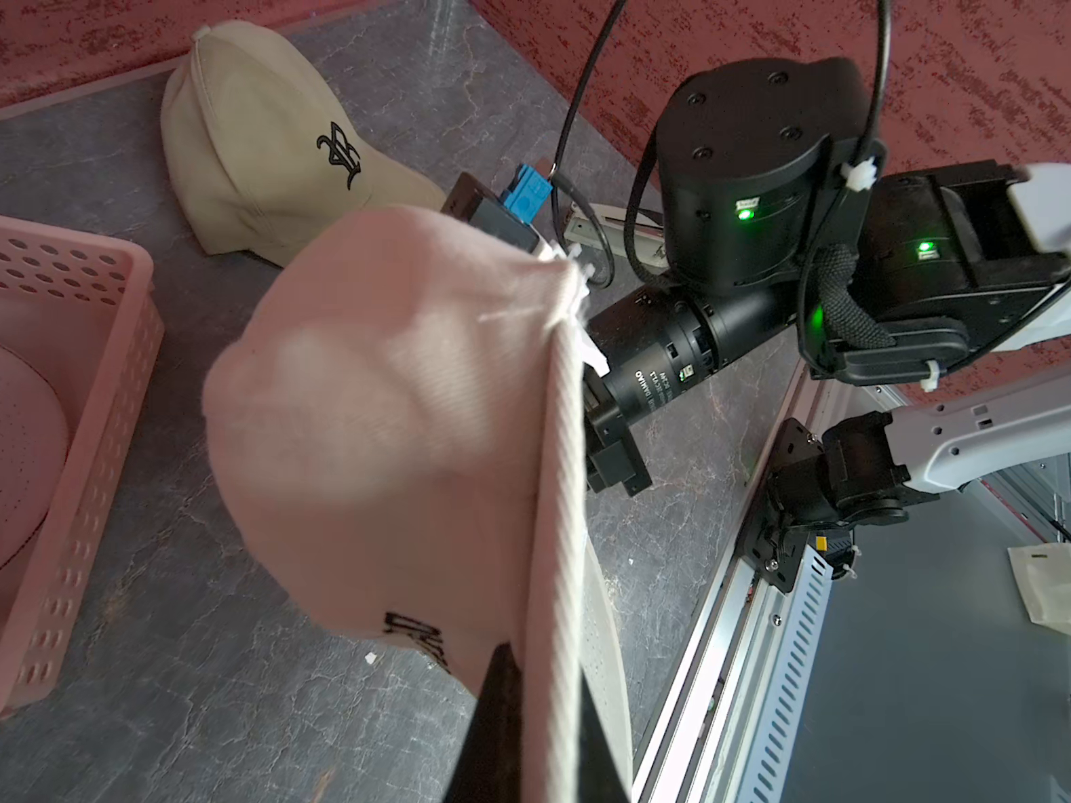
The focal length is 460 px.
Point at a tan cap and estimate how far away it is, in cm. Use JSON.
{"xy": [274, 165], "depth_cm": 36.6}
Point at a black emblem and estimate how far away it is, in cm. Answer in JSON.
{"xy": [342, 157], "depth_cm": 39.7}
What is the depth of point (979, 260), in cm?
19.0
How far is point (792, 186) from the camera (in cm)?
16.4
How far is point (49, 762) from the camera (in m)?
0.254
